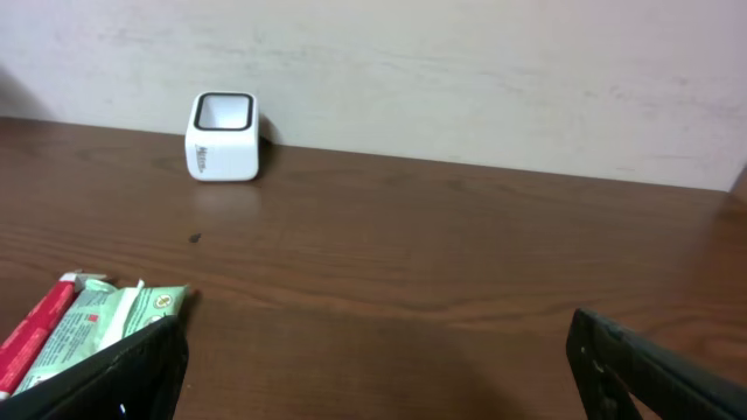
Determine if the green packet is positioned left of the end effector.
Yes.
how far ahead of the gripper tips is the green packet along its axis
14.1cm.
